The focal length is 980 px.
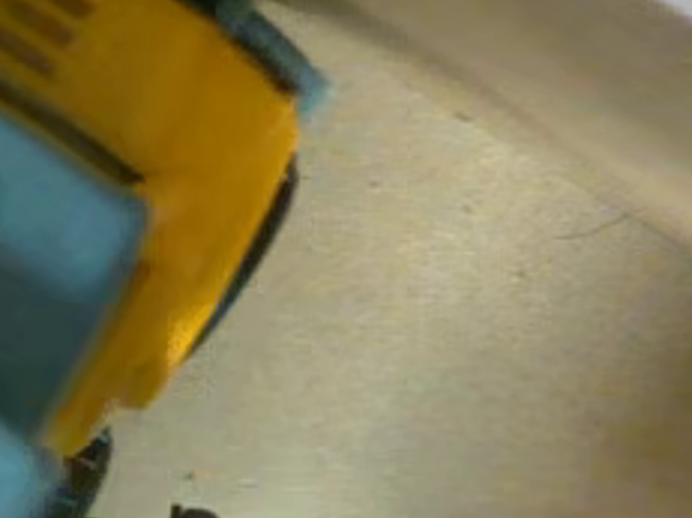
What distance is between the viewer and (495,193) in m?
0.15

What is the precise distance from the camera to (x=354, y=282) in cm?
14.6

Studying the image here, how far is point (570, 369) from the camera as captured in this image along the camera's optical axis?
152 mm

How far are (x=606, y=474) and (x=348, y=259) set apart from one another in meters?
0.05

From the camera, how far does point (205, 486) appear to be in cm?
14.9

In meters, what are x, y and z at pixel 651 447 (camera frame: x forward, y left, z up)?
(0.156, -0.042, -0.027)

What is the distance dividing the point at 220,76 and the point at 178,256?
0.060 feet

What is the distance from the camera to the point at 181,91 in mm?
91

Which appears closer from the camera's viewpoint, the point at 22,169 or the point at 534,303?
the point at 22,169

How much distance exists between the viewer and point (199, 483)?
14.9 centimetres

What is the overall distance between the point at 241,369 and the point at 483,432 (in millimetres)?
37

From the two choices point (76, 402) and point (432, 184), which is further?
point (432, 184)

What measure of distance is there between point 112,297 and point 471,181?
0.07 meters

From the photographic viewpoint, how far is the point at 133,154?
0.287ft

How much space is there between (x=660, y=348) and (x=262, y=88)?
0.08m

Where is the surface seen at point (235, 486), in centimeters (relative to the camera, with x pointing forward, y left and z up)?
(14.9, 1.7, -3.5)

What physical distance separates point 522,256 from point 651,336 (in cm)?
2.2

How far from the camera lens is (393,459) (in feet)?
0.50

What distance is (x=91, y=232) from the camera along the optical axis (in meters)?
0.08

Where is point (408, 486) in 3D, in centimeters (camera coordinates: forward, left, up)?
(15.3, -0.8, -3.4)
